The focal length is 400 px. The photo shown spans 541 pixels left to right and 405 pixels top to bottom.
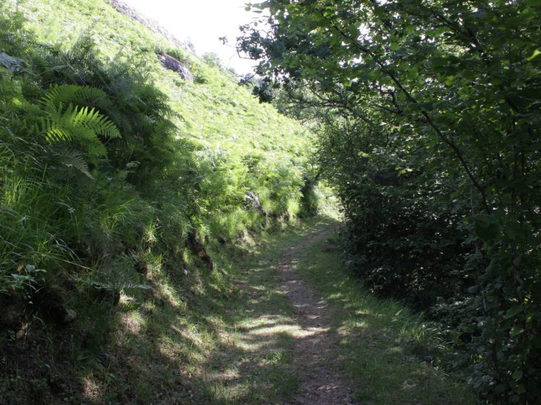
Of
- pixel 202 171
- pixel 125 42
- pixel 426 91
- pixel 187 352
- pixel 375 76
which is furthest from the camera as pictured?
pixel 125 42

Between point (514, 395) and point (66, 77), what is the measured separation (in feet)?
23.1

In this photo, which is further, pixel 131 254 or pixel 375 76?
pixel 131 254

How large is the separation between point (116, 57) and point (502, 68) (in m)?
6.34

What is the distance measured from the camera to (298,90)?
12.5 m

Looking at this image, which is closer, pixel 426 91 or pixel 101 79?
pixel 426 91

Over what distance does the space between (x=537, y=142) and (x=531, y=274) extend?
1052mm

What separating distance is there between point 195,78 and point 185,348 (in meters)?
19.9

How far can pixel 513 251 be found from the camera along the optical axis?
9.81 ft

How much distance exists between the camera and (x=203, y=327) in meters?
6.06

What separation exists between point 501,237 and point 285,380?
10.5 feet

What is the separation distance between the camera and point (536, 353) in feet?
10.7

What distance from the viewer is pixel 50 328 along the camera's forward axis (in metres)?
3.50

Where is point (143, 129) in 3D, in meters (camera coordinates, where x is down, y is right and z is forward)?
(-1.28, -2.21, 6.97)

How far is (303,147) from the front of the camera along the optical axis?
2322cm

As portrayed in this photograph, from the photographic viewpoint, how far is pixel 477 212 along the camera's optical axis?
4.11 metres

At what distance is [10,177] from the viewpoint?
4.02 metres

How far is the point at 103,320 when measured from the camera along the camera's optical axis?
4064mm

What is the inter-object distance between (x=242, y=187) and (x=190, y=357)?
824cm

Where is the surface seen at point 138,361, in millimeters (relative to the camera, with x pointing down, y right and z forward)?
(1676, -1389, 4224)

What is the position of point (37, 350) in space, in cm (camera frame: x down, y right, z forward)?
(120, -190, 326)

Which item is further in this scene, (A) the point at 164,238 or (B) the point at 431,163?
(A) the point at 164,238

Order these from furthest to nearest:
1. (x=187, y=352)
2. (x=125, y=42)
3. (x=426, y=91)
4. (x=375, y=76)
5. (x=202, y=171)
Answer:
(x=125, y=42), (x=202, y=171), (x=187, y=352), (x=426, y=91), (x=375, y=76)
